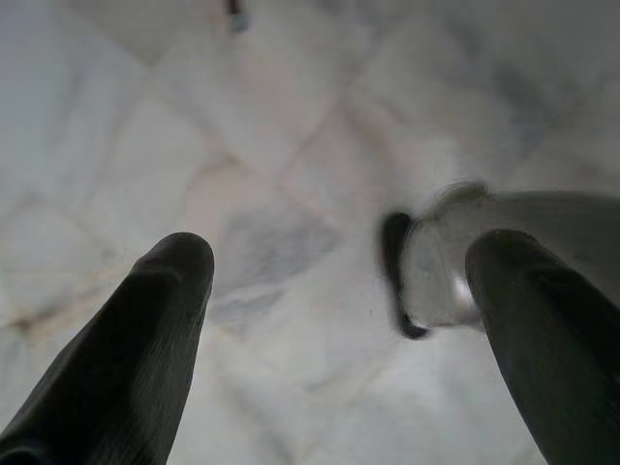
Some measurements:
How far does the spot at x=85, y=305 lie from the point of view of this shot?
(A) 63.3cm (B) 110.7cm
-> A
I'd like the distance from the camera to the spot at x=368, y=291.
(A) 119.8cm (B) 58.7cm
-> B
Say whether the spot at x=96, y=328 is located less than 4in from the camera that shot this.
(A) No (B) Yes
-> B
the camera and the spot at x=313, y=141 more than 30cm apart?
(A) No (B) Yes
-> B
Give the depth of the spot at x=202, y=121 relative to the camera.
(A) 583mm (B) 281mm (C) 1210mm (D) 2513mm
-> A
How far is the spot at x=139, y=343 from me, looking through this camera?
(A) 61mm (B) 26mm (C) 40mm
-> A
